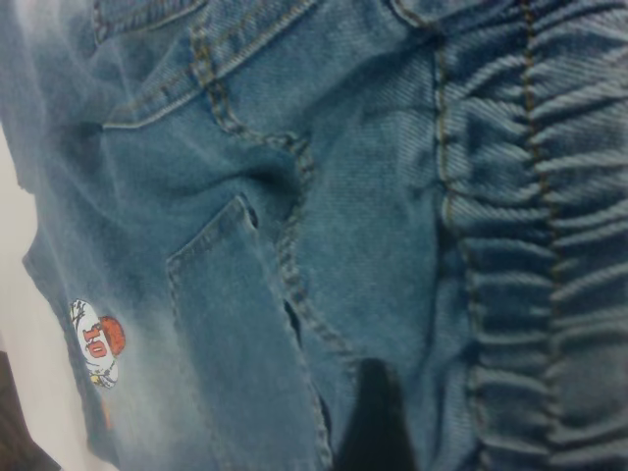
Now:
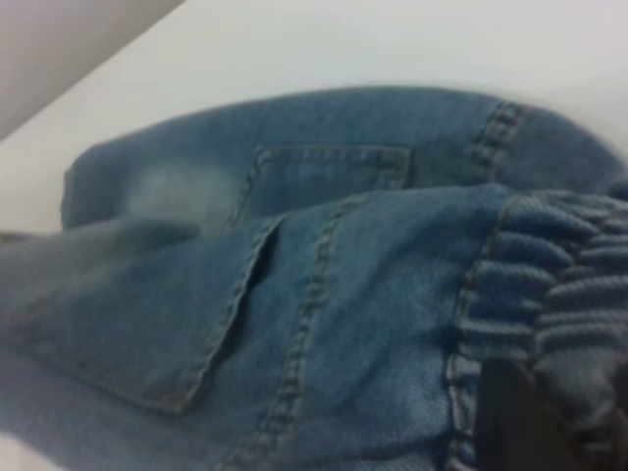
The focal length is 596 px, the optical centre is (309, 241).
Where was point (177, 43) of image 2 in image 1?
out of view
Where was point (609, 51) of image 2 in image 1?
out of view
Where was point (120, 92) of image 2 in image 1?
out of view
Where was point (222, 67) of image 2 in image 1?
out of view
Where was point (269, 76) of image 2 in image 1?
out of view
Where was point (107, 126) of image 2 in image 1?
out of view
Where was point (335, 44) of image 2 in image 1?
out of view
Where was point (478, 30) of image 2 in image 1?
out of view
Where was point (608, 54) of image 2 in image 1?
out of view
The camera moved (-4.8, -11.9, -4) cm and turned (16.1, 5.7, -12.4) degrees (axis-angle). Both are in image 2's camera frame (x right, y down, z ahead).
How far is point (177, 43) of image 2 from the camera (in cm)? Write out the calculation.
Same point in image 1: out of view, so can't triangulate
Estimated depth ≈ 47.1 cm
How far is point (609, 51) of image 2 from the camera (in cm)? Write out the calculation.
Same point in image 1: out of view, so can't triangulate
Estimated depth ≈ 21.9 cm
